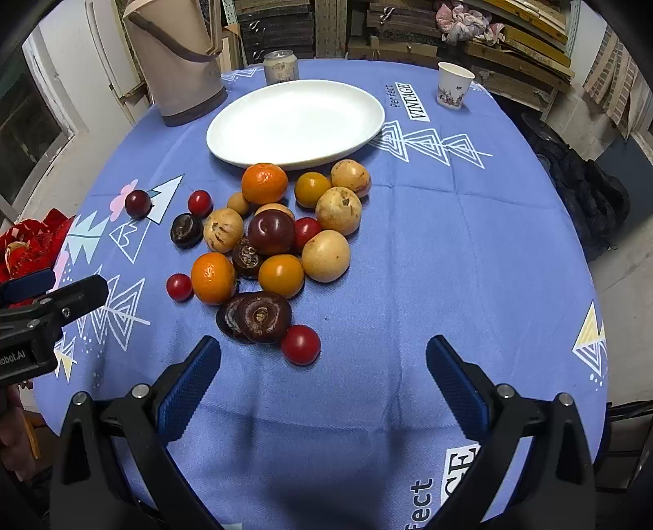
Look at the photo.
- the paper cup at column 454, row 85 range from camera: 31.8 centimetres.
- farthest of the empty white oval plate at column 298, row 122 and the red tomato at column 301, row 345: The empty white oval plate.
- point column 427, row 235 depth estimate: 24.5 centimetres.
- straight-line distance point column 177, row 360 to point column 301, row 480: 15.7 centimetres.
